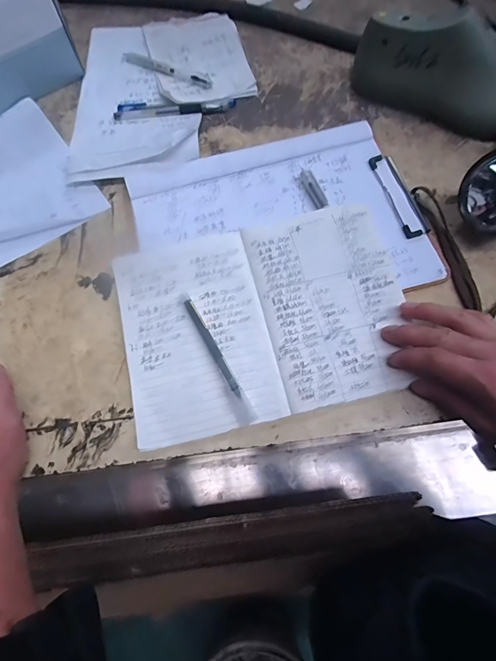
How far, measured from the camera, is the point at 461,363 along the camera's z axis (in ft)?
0.927

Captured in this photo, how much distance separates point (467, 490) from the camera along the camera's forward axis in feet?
2.054

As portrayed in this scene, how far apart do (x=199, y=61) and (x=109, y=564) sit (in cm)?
64.3

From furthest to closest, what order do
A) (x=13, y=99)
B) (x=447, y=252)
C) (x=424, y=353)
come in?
1. (x=13, y=99)
2. (x=447, y=252)
3. (x=424, y=353)

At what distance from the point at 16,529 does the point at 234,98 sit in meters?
0.520

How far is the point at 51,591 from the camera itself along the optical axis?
1.272 feet

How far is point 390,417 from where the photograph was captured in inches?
12.81

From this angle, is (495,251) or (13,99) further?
(13,99)

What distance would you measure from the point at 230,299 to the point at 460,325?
205 millimetres

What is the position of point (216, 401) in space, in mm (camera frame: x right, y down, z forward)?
(-28, 63, 326)

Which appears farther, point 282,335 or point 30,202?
point 30,202

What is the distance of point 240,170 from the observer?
0.428m

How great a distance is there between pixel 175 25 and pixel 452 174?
45.0 centimetres

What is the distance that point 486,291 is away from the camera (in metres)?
0.370

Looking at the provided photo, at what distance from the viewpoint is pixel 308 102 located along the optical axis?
19.13 inches

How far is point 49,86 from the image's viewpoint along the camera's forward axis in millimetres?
489

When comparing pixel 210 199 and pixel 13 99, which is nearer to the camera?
pixel 210 199

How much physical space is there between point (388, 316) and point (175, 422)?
0.222 m

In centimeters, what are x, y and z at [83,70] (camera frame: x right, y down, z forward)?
(-22.7, -36.0, 50.5)

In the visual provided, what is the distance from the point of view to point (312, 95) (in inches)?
19.32

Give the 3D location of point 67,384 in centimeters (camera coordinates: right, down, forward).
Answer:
(-17.2, 5.1, 34.8)

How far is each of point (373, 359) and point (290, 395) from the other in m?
0.084

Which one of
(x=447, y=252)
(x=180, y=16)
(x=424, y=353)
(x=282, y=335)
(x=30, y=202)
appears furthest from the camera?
(x=180, y=16)
